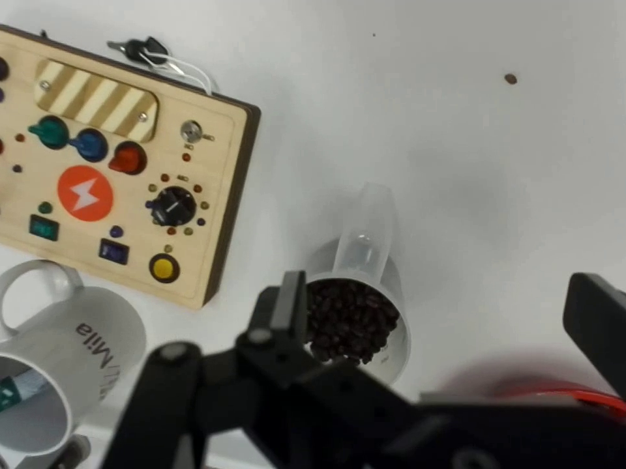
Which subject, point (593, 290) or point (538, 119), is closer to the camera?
point (593, 290)

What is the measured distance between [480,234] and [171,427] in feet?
0.906

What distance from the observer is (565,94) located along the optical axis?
0.940 feet

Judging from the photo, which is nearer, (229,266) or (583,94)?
(583,94)

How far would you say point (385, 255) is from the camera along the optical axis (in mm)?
318

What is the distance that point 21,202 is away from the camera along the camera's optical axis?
13.84 inches

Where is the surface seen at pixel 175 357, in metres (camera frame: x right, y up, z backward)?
(-0.030, -0.027, -0.107)

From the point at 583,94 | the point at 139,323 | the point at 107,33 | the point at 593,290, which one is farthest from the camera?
the point at 139,323

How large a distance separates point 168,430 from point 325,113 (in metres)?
0.262

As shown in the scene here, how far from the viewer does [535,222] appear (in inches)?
12.35

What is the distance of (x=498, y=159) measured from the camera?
0.306m

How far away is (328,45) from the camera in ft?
1.006

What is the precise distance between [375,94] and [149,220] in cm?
17.5

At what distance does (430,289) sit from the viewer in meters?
0.344

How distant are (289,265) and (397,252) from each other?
0.081 metres

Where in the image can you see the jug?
(364, 243)

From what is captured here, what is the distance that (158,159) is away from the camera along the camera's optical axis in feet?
1.058

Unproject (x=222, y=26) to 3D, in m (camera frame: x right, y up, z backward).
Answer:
(-0.059, 0.136, -0.317)
